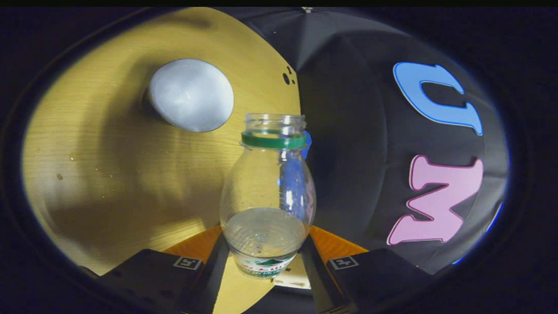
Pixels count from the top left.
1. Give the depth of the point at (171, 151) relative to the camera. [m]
0.123
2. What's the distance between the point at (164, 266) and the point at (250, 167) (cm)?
8.8
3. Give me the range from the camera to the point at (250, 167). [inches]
3.4
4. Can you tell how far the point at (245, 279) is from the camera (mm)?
210
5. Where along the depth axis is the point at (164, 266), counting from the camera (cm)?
4.2
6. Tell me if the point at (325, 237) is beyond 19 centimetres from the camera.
No.
